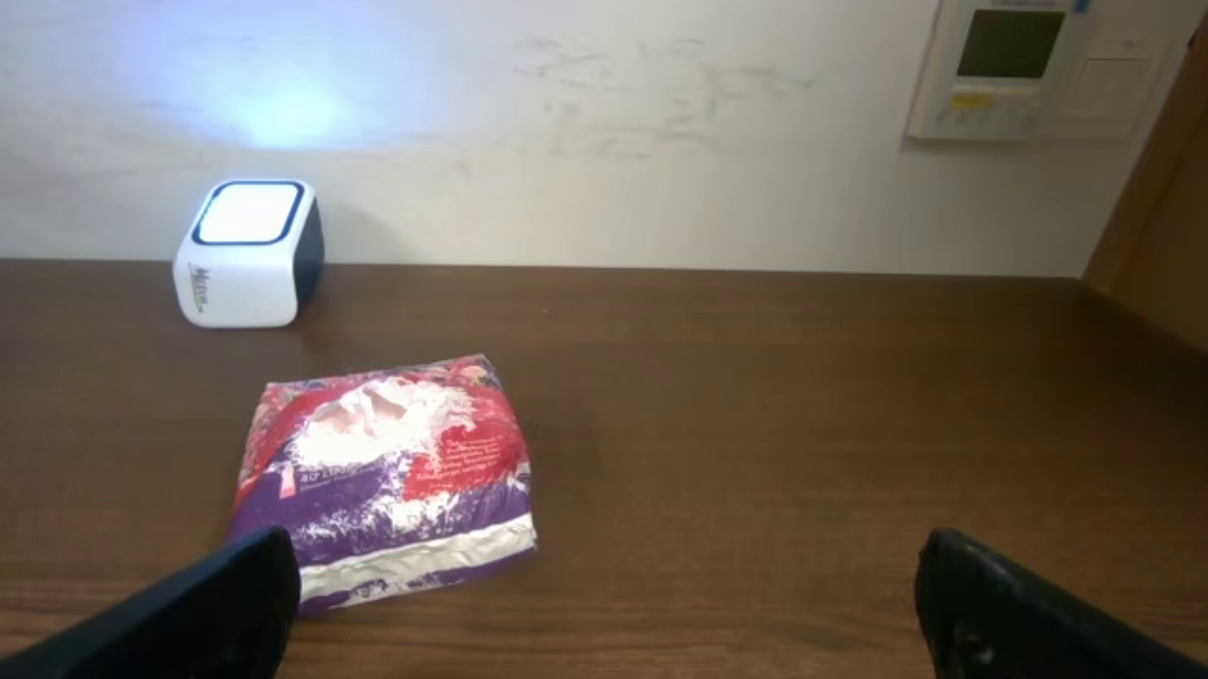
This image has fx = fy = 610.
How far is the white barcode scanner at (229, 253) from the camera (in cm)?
48.0
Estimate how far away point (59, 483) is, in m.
0.337
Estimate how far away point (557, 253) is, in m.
0.626
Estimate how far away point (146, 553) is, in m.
0.299
